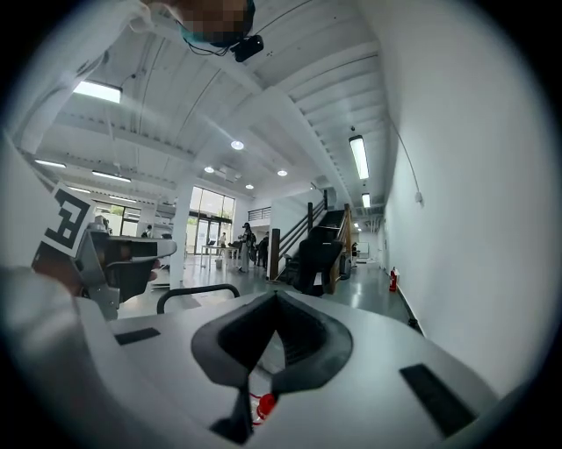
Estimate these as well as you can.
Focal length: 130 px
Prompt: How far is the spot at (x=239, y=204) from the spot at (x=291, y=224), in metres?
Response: 3.46 metres

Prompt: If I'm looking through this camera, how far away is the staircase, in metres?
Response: 1.26 metres

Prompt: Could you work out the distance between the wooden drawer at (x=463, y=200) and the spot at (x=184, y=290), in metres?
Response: Not found

